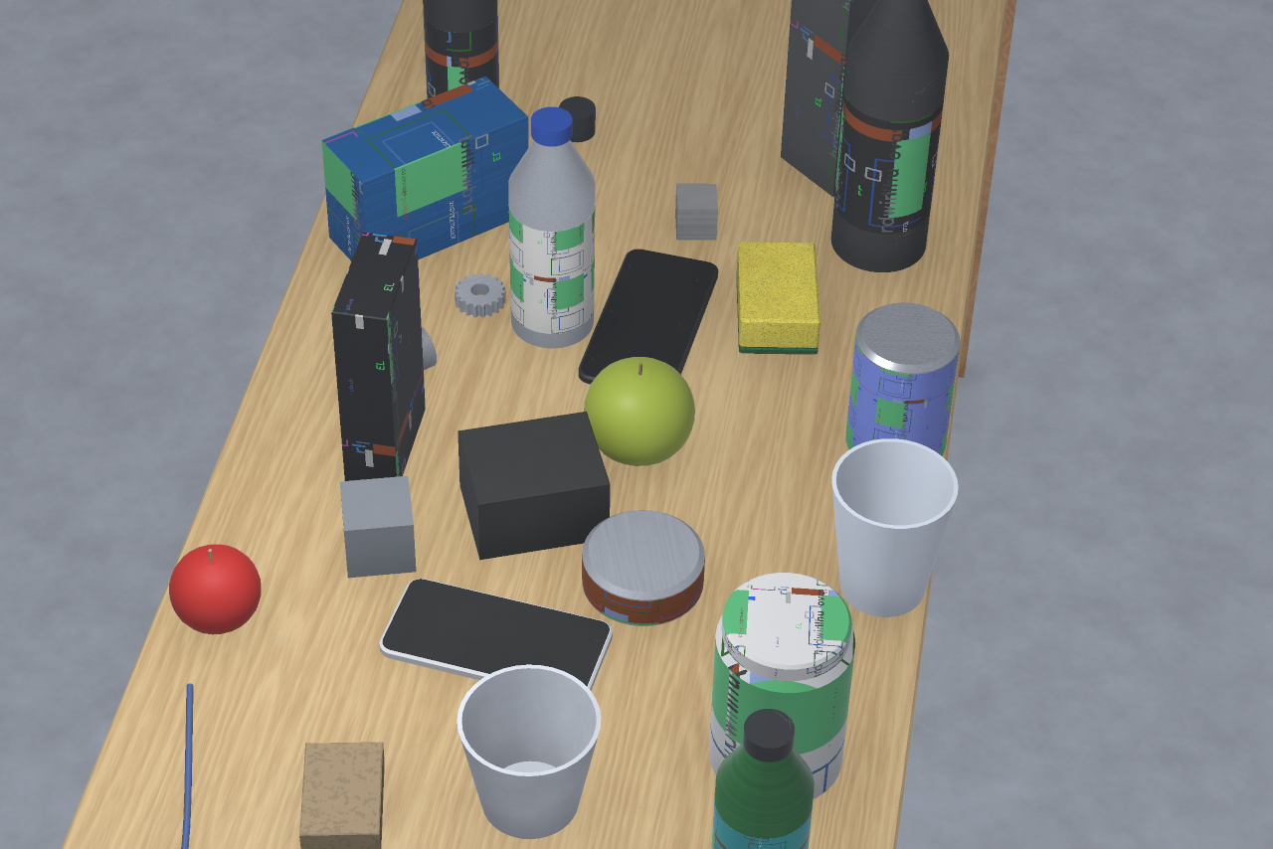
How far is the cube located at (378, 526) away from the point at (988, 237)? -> Roughly 5.2 ft
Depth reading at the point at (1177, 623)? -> Roughly 9.4 ft
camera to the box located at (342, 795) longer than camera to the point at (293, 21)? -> No
